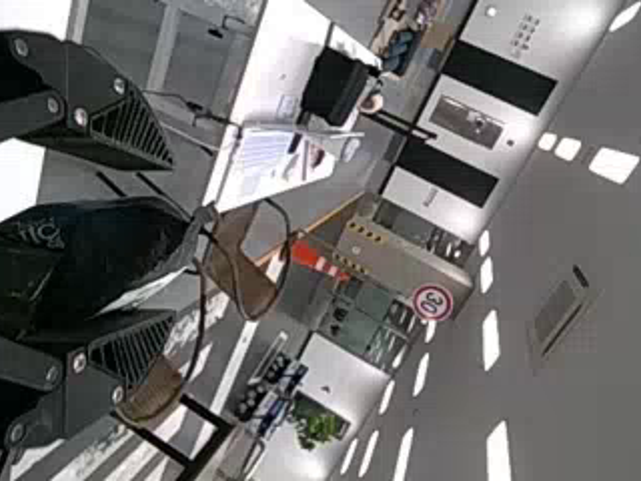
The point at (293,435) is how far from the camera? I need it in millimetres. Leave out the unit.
9290
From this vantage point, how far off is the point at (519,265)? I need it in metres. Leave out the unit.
5.593
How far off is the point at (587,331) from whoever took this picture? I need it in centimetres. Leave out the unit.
321.0
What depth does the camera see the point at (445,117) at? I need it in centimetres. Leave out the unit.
833.7
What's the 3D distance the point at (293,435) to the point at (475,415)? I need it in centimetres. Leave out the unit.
583.9
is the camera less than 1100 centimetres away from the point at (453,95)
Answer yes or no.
Yes
